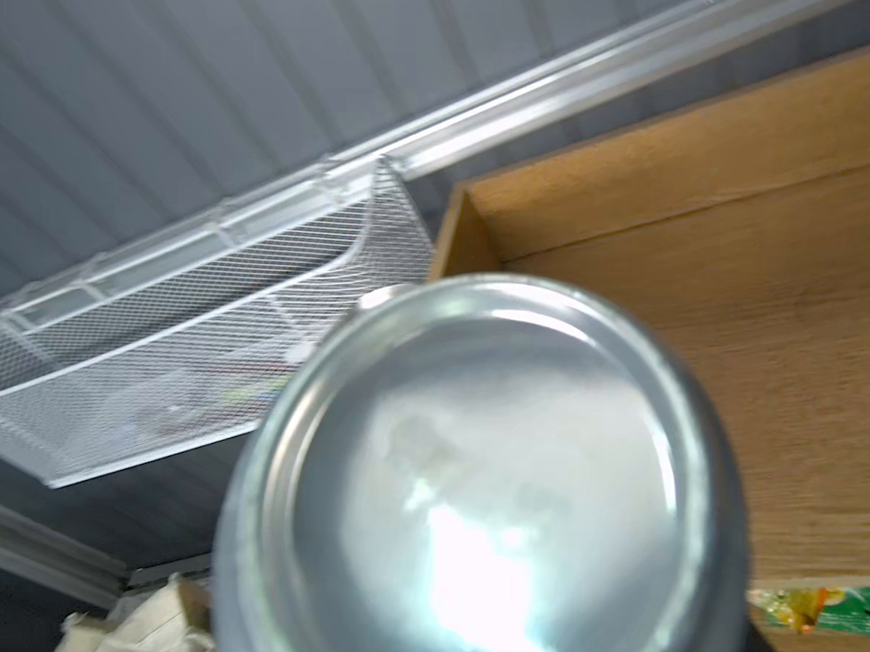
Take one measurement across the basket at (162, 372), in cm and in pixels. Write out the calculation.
Actual span ≈ 14.3 cm
Opposite edges: (159, 280), (221, 438)
Span in the image = √((221 − 159)² + (438 − 280)²) = 170 px
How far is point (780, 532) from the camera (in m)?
0.222
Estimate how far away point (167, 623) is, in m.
0.439
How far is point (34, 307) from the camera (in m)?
0.437
